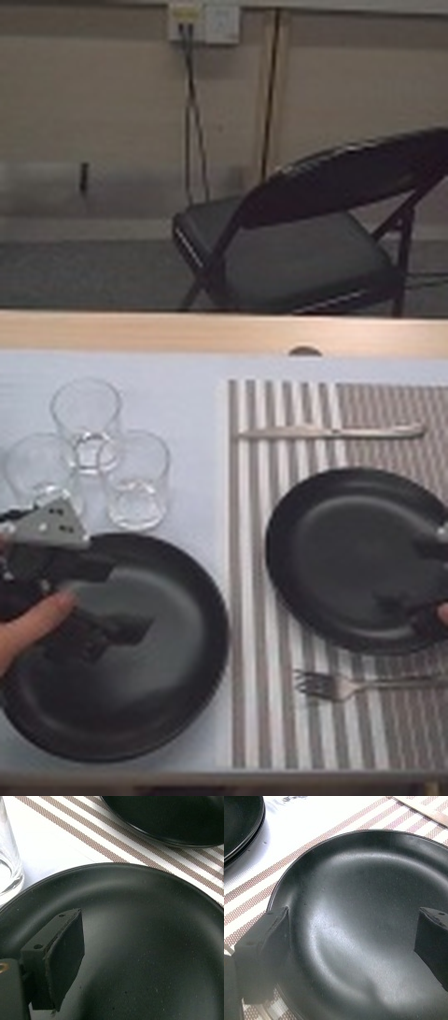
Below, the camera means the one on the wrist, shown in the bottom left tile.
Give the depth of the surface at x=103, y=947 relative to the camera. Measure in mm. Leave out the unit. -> 163
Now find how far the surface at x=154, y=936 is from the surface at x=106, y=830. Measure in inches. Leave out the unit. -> 6.0
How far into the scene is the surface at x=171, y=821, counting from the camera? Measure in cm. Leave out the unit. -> 26.9
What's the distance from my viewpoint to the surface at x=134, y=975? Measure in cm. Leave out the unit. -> 15.4
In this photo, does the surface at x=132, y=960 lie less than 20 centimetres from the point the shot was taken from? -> Yes
